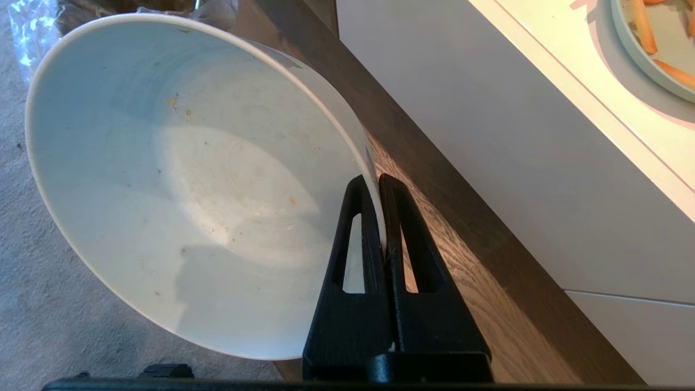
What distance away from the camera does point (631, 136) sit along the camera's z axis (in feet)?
0.967

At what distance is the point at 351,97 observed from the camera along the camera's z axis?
0.758 metres

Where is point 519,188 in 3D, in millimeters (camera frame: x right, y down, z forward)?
(231, -10, 466)

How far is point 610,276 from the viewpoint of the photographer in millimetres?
419

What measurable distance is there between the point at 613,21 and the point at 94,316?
2.951 feet

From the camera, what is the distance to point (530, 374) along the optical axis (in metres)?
0.635

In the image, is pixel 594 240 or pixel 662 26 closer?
pixel 662 26

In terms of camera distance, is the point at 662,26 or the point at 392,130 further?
the point at 392,130

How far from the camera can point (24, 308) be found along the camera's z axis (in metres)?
0.678

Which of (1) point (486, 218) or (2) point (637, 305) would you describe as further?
(1) point (486, 218)

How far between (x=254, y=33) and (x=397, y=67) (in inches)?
16.68

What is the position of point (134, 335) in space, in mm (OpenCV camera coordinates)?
(-406, 266, 661)

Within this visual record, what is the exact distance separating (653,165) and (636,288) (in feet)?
0.592

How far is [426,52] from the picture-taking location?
0.445m

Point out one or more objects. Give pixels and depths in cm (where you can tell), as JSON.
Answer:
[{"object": "pale-green plate", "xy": [677, 45], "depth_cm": 30.2}, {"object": "dark wood floor", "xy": [467, 271], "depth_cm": 67.2}, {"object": "grey rug", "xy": [32, 304], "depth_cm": 67.9}, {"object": "white cabinet", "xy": [488, 136], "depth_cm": 44.8}, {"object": "white bowl", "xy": [179, 184]}]

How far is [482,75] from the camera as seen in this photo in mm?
380

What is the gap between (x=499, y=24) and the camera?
1.056 feet

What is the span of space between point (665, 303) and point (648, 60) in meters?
0.257
